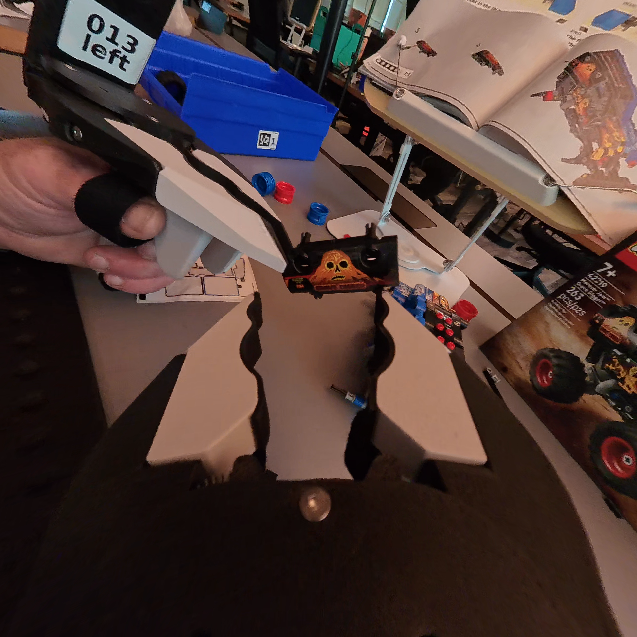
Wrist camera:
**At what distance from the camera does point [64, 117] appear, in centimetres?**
11.1

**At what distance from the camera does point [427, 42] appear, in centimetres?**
32.3

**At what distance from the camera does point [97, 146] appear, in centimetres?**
11.3

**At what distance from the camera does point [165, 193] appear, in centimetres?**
11.7

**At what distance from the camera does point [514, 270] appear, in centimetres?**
221.5

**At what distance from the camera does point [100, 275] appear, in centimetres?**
22.8

